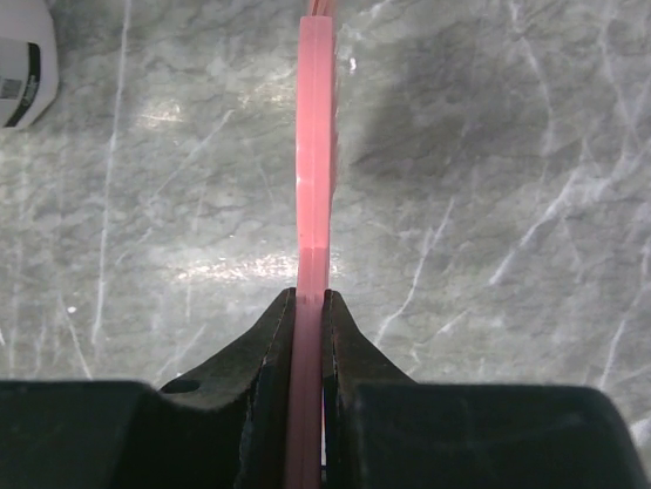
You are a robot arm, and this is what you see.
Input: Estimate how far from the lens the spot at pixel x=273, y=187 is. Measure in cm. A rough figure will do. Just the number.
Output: 30
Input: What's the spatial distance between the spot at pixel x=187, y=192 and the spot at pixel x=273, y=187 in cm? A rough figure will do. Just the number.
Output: 6
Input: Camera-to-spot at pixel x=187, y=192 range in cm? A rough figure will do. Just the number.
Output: 32
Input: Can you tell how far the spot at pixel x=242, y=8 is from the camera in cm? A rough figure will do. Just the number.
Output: 28
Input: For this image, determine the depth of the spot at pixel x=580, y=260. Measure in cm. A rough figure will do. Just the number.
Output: 27
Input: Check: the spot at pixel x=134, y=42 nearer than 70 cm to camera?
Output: yes
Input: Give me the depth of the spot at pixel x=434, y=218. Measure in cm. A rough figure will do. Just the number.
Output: 28
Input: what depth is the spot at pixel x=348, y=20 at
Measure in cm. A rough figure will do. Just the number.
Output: 27
